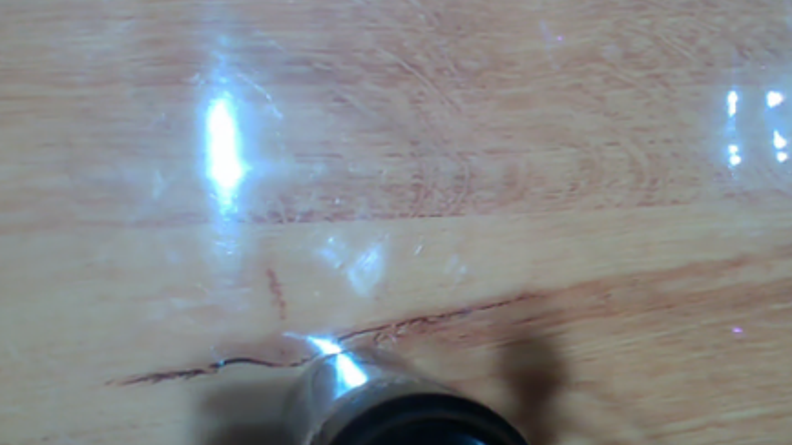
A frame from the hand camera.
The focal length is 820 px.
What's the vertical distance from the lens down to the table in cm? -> The camera is at 31.8 centimetres.
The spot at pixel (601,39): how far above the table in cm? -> It's 0.0 centimetres up.
